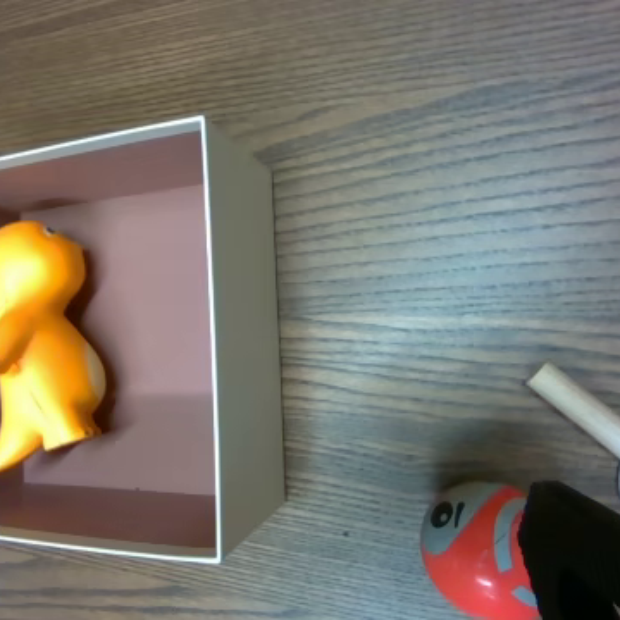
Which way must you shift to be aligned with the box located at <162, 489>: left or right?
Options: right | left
left
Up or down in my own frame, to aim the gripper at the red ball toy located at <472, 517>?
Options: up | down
down
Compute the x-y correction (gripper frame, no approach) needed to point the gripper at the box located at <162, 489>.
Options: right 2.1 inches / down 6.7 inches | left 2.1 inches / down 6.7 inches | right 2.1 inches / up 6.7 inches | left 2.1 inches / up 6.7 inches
left 2.1 inches / down 6.7 inches
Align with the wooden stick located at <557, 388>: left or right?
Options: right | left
right
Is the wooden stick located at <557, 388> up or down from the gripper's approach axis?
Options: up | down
down
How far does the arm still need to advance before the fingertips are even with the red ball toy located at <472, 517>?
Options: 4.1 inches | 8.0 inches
4.1 inches
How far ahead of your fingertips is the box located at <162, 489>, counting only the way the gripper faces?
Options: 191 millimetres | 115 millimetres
191 millimetres
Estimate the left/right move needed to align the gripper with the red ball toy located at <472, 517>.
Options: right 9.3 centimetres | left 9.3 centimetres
right 9.3 centimetres
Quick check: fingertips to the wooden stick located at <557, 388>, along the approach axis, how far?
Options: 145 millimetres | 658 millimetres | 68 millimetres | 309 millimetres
145 millimetres
